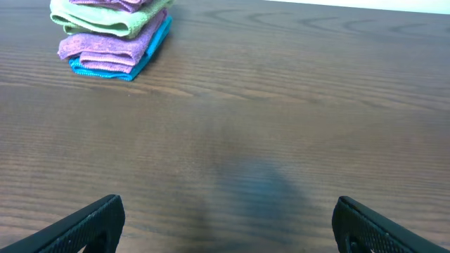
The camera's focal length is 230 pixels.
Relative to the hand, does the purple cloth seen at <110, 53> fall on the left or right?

left

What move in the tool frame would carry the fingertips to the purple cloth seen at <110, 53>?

left: 153 mm; up: 28 mm; forward: 239 mm

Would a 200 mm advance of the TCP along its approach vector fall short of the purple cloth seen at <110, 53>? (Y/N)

Y

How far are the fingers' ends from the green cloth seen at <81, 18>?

310 mm

